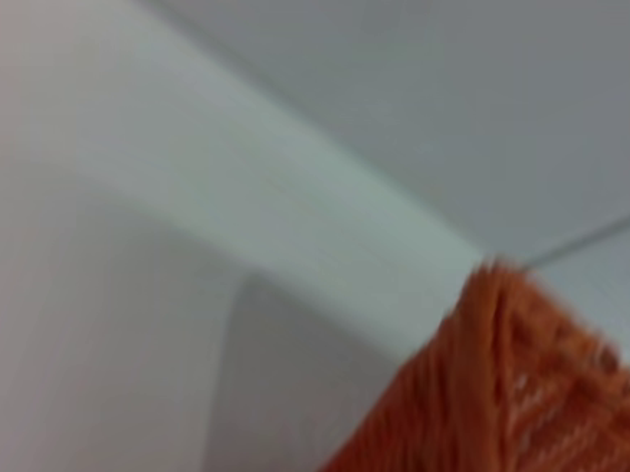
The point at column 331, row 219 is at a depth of 15.0 inches.
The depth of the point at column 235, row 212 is 13.1 inches.
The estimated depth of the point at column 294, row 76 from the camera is 14.5 inches.
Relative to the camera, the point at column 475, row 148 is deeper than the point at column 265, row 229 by 2.5 inches.
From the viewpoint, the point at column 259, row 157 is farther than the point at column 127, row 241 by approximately 2.9 inches.
